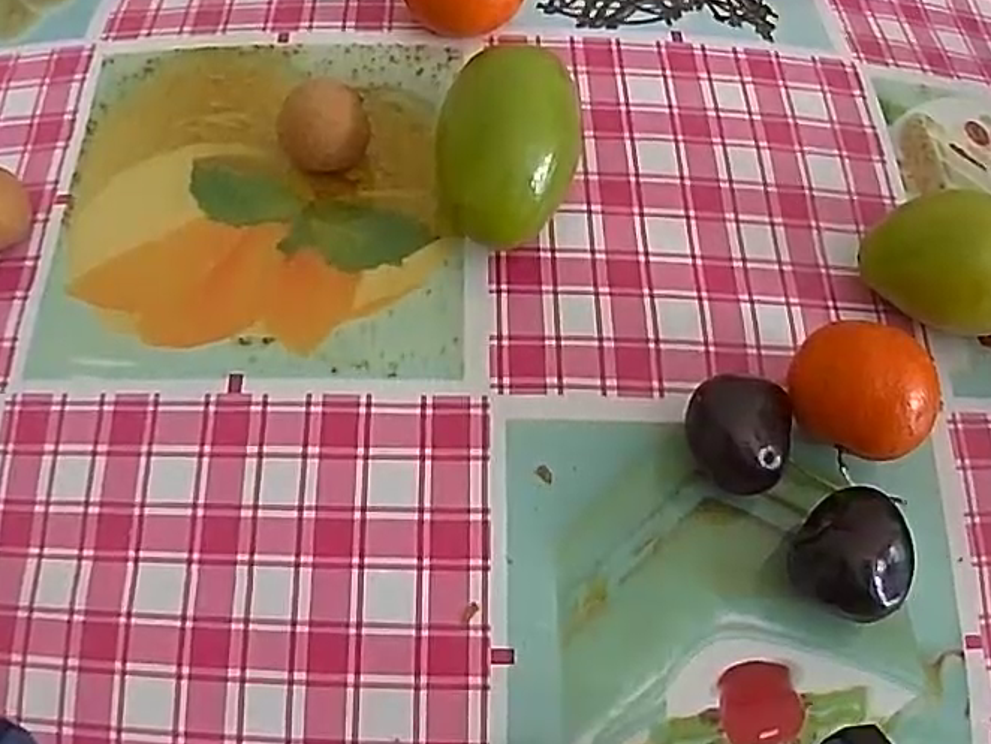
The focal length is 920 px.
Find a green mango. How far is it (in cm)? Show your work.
Position in the image: (505, 135)
Edge pixels: (436, 145), (580, 145)
Span in pixels = 580 - 436 = 144 px
Actual span ≈ 3.6 cm
Depth = focal length * actual span / span in pixels = 920 * 3.6 / 144 = 23.0 cm
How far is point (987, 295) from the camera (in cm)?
20.0
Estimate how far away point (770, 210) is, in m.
0.24
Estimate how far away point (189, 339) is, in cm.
22.8
